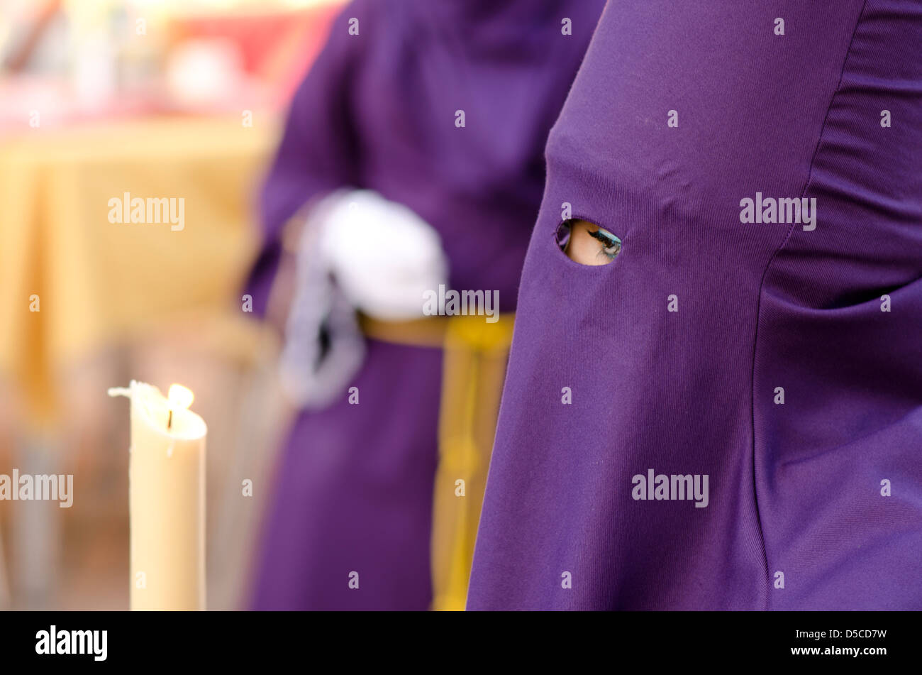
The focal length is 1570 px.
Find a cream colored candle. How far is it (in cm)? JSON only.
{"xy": [166, 500], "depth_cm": 101.0}
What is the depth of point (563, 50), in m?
1.651
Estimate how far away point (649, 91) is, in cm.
106.3
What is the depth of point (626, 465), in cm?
108.4
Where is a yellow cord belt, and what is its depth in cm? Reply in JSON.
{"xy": [457, 432], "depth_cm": 175.4}
